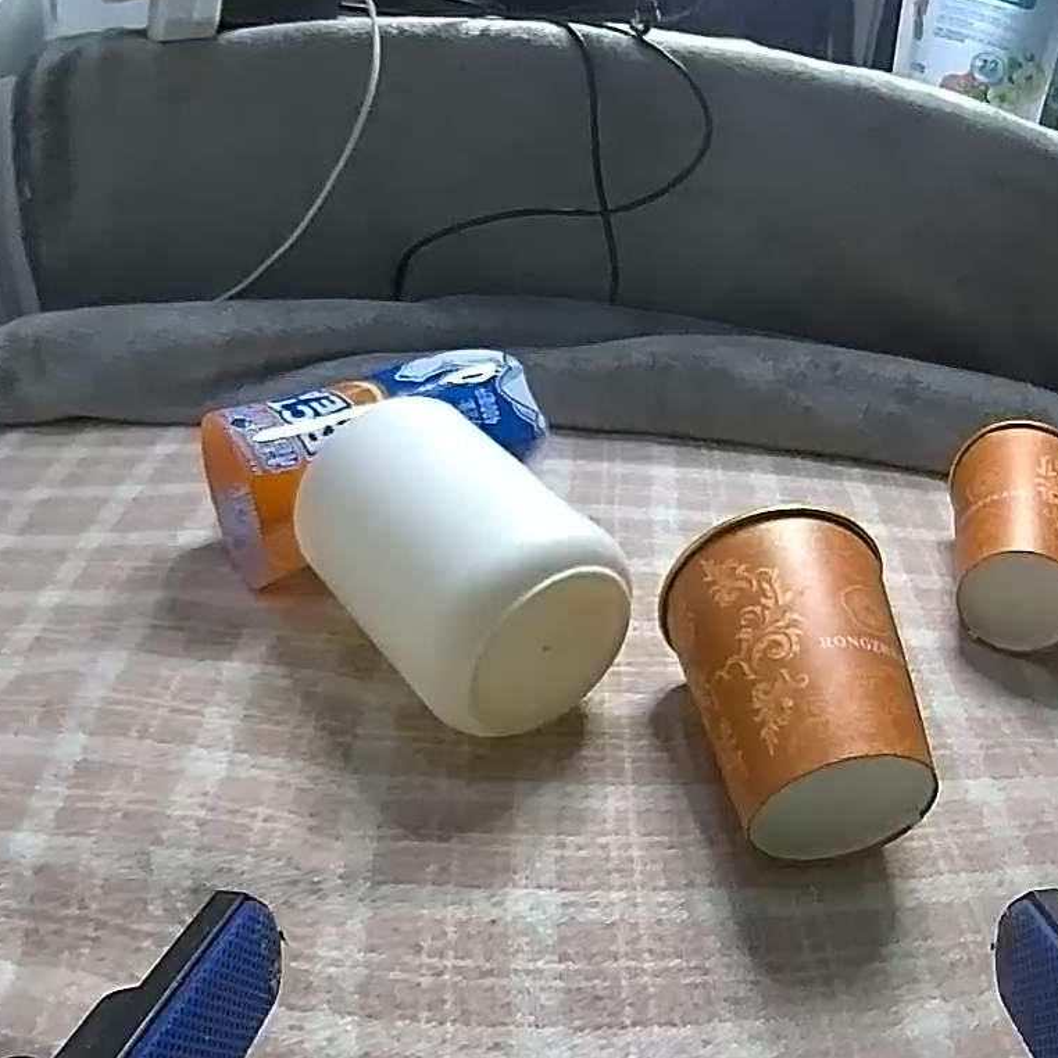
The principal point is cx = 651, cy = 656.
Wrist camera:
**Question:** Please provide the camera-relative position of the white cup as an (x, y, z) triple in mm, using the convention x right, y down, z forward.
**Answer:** (-38, -14, 214)

